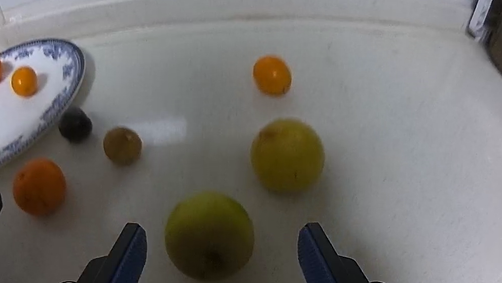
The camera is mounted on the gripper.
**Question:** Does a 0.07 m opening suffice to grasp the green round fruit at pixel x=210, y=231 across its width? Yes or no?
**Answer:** Yes

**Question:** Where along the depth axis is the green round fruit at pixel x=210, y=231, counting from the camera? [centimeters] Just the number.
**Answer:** 14.8

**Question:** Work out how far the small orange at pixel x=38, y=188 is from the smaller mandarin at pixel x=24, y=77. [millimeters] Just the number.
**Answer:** 159

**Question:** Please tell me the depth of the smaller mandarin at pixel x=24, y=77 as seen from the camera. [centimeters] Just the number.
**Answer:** 27.5

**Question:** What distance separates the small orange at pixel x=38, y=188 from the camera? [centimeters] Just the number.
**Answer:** 18.2

